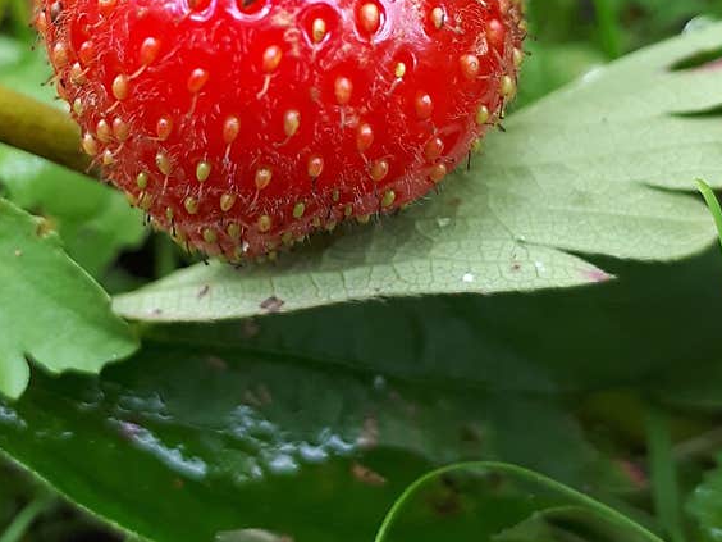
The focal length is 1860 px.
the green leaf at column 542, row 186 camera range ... 12 centimeters
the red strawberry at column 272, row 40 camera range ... 11 centimeters
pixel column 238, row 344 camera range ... 13 centimeters
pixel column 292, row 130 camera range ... 11 centimeters
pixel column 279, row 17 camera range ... 11 centimeters
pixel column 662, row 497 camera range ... 13 centimeters
